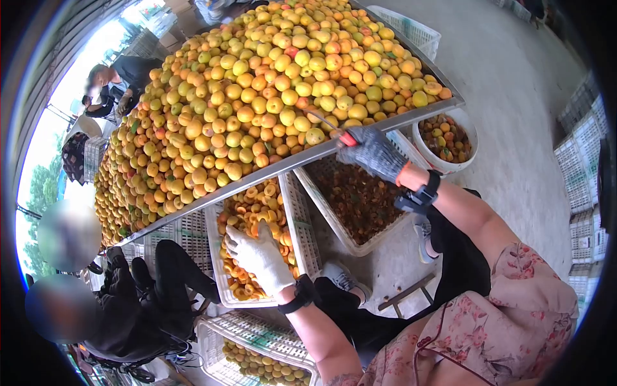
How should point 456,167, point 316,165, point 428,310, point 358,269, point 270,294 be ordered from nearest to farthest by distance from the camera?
point 270,294, point 428,310, point 456,167, point 358,269, point 316,165

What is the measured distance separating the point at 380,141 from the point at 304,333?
349mm

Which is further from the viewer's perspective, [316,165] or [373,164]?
[316,165]

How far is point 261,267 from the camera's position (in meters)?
0.303

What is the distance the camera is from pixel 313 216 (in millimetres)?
847

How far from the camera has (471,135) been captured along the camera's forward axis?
0.542 meters

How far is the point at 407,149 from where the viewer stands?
0.582 meters

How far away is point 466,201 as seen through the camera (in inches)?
9.88

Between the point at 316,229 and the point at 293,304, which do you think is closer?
the point at 293,304

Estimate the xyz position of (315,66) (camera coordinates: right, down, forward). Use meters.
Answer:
(0.007, -0.289, 0.427)

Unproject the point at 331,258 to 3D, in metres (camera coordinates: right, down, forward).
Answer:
(0.078, 0.313, 0.781)

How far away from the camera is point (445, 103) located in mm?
387

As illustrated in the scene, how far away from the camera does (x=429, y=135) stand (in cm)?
62.2

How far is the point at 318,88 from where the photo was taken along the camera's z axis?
0.461 metres

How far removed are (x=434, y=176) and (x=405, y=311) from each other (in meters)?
0.691

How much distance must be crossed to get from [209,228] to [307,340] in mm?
554

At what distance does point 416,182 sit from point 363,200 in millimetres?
475

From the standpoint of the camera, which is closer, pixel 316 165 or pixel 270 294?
pixel 270 294

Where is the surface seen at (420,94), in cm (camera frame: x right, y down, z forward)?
(26.5, -21.8, 39.6)

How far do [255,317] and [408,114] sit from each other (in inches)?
39.59

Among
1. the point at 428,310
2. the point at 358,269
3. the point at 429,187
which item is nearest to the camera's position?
the point at 429,187

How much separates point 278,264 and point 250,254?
0.055 m

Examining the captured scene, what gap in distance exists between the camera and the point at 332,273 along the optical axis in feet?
2.389
